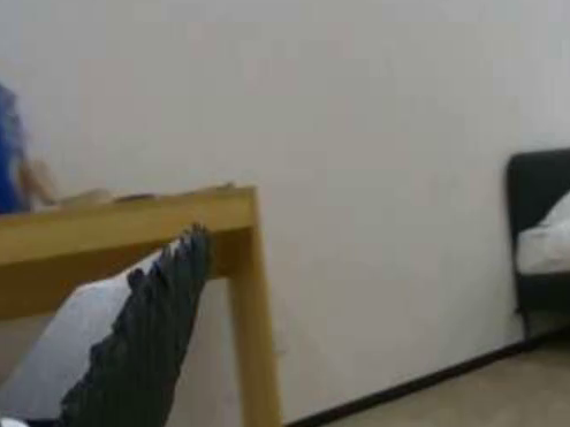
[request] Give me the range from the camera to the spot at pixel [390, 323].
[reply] about 8.1 feet
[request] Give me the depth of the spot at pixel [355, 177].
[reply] about 8.2 feet
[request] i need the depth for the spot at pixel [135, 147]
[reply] about 7.2 feet
